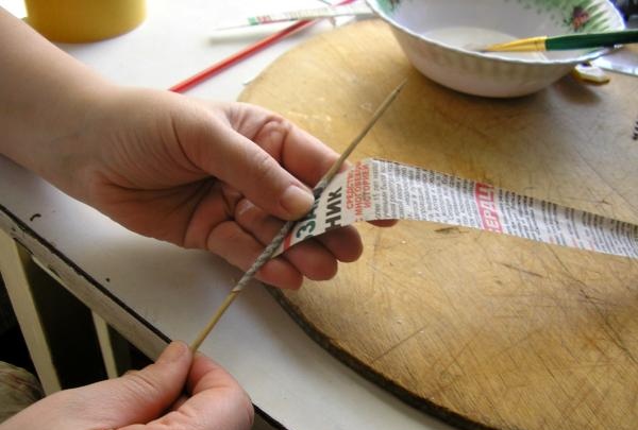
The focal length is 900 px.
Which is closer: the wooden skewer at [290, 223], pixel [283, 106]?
The wooden skewer at [290, 223].

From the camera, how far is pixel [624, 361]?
That's 16.2 inches.

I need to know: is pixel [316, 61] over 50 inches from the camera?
no

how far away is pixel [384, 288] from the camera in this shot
Depth: 17.0 inches.

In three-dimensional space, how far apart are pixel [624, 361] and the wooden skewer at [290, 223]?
About 6.6 inches.

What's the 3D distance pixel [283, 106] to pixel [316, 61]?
I'd say 2.3 inches.

